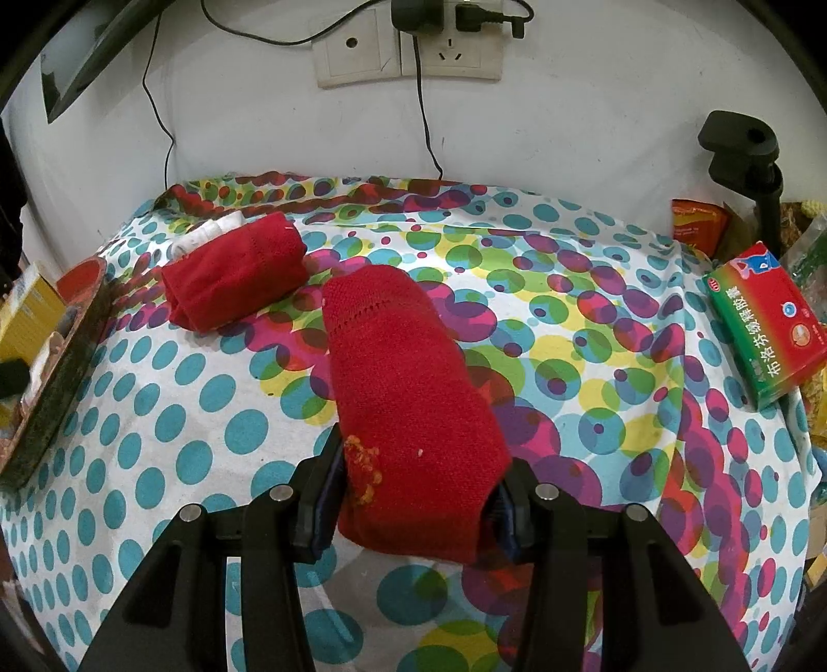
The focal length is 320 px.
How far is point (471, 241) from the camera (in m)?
0.216
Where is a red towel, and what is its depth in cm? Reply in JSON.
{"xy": [426, 453], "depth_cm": 7.9}
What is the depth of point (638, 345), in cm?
15.2
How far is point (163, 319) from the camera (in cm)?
19.4
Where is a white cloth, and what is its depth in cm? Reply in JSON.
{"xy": [211, 229], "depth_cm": 20.6}
